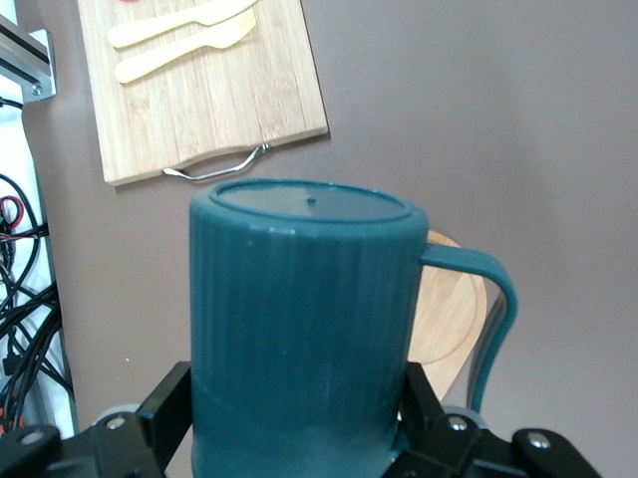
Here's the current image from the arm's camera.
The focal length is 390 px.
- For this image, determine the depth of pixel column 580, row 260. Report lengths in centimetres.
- Roughly 36.0 cm.
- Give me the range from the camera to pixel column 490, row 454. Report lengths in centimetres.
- Roughly 10.2 cm.
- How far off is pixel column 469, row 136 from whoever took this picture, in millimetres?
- Roughly 380 mm.
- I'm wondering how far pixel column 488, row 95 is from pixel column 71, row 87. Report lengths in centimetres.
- Roughly 45.1 cm.
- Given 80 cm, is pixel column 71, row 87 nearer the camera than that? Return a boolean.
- True
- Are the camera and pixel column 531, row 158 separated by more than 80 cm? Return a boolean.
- False
